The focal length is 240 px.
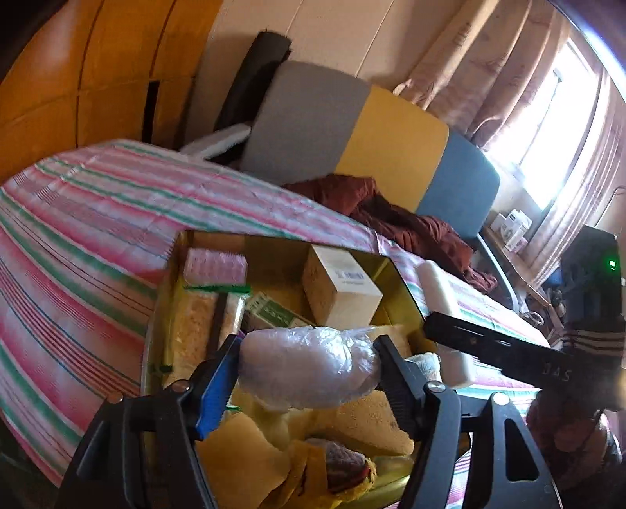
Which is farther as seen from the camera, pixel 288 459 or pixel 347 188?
pixel 347 188

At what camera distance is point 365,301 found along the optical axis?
222mm

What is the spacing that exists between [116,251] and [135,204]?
11.0 centimetres

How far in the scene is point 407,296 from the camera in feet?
0.935

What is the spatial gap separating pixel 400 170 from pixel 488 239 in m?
0.714

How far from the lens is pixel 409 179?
86.6 centimetres

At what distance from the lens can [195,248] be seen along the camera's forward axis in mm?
248

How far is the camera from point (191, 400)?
0.224 feet

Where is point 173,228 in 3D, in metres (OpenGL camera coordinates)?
(-0.190, 0.064, -0.299)

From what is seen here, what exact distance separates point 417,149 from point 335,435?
0.996 metres

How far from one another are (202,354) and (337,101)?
957 millimetres

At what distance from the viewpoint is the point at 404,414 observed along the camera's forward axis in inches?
2.71

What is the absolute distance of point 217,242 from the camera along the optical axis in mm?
254

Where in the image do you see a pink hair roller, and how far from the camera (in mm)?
(215,266), 237 mm

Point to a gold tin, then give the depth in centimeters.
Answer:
[400,284], 29.8 centimeters

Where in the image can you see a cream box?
(340, 290)

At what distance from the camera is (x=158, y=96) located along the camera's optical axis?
0.676 metres

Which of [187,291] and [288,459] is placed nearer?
[288,459]

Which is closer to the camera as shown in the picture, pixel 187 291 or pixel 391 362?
pixel 391 362

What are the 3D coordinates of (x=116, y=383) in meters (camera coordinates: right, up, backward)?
(-0.169, -0.097, -0.145)
